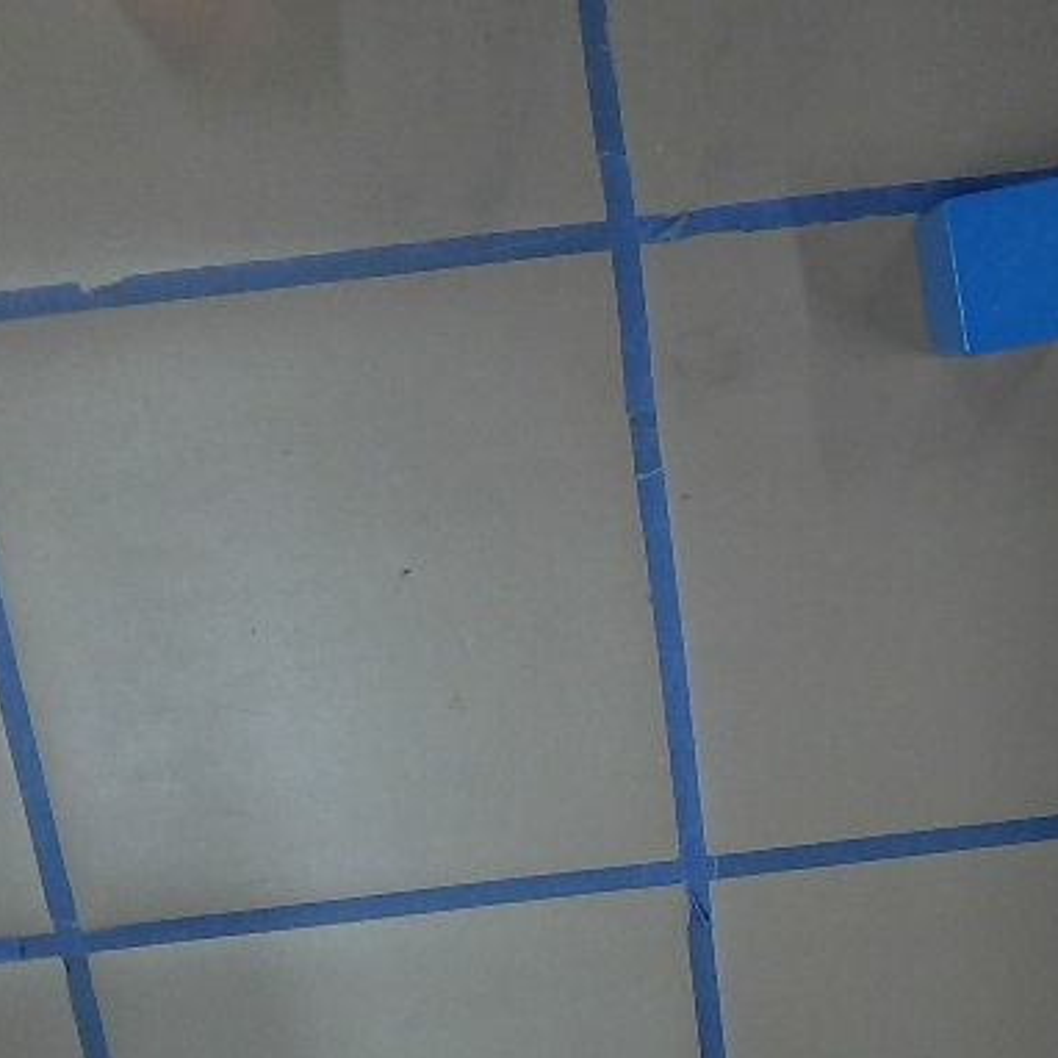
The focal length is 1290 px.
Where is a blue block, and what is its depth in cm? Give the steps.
Location: (1009, 256)
Opposite edges: (1001, 189), (1027, 345)
Size in pixels = sqrt((1027 - 1001)**2 + (345 - 189)**2) = 158 px
Physical size ~ 4.9 cm
Distance from the camera = focal length * physical size / size in pixels = 1290 * 4.9 / 158 = 40.0 cm
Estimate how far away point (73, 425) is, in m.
0.460
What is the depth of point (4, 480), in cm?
46.4
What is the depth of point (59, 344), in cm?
45.4
